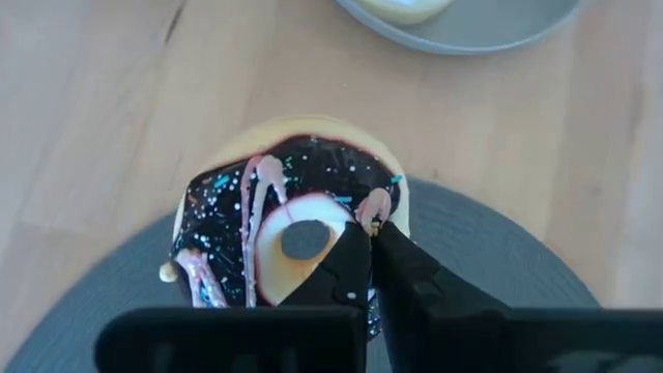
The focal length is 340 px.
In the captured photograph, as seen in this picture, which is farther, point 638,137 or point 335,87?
point 638,137

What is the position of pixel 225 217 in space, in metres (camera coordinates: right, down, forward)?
(-0.035, 0.010, 0.111)

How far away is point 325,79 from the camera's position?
19.0cm

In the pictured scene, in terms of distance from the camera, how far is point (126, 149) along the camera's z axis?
0.568 feet

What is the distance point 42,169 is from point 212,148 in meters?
0.083

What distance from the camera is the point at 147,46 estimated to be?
0.180 meters

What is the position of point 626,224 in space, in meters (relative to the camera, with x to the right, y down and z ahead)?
(0.182, 0.023, 0.205)

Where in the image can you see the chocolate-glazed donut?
(295, 222)

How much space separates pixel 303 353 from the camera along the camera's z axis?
0.036 metres

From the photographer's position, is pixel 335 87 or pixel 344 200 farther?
pixel 335 87

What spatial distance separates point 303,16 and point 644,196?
237 millimetres

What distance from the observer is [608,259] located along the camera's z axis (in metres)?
0.201

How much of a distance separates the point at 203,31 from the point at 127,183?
3.60 inches

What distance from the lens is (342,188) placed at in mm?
111

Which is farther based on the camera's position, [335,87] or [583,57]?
[583,57]

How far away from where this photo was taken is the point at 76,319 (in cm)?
15.3

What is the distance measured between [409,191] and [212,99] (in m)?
0.117

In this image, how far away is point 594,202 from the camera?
204mm
